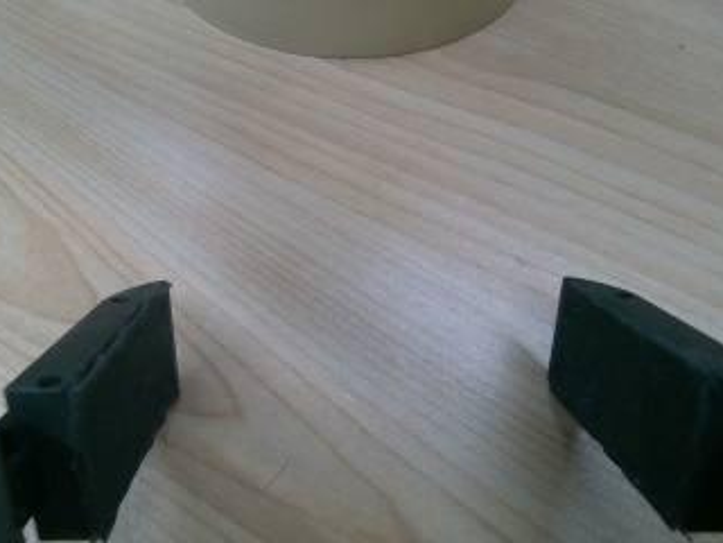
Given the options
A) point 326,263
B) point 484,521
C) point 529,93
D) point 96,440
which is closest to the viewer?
point 96,440

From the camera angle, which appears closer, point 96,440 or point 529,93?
point 96,440

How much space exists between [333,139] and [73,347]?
9.2 centimetres

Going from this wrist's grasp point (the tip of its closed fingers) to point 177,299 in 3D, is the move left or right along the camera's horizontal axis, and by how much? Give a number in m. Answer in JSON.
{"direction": "left", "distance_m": 0.041}

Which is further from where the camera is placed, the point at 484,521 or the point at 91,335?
the point at 484,521

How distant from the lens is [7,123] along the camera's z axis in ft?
0.423

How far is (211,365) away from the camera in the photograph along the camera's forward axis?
100 millimetres

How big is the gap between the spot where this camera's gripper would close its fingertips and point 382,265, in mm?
12

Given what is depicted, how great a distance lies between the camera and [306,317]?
10.7 centimetres

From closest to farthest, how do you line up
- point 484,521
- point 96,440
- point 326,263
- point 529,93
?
point 96,440, point 484,521, point 326,263, point 529,93

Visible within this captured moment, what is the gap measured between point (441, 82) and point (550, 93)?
3.2 cm

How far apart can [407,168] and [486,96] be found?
0.122 feet

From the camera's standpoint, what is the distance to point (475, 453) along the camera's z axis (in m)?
0.096

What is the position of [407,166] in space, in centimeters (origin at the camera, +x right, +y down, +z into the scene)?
(1.2, -2.8, 13.1)

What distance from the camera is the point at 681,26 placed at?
0.167 m

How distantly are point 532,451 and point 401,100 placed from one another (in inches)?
3.84

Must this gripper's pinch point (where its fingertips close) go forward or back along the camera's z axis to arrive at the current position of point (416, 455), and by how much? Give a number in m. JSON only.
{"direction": "back", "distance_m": 0.018}

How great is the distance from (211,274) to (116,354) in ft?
0.162

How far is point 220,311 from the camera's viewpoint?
0.106 metres

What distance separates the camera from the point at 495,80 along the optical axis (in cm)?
14.9

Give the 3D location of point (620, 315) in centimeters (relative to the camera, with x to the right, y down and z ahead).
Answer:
(3.9, 0.7, 7.7)

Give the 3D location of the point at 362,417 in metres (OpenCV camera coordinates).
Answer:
(0.000, 0.029, 0.098)

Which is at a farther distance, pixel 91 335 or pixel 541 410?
pixel 541 410

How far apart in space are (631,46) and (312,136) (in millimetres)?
107

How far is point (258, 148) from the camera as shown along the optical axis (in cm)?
13.0

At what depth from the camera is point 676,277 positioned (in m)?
0.120

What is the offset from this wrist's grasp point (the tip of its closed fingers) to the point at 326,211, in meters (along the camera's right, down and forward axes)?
(-0.008, -0.023, 0.009)
